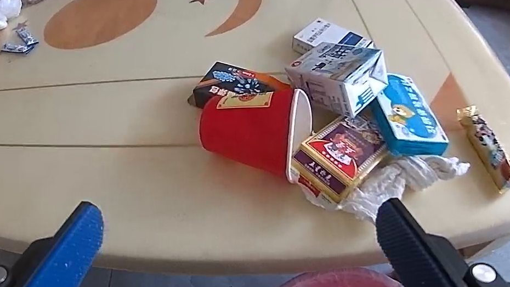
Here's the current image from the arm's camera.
Query: After turning this image 90 degrees to the right, is the snack wrapper in the bottom or top half?
Result: bottom
Query: Imagine showing someone this image flipped left-to-right; which object would they see farther right, the tipped red paper cup or the snack wrapper?
Result: the tipped red paper cup
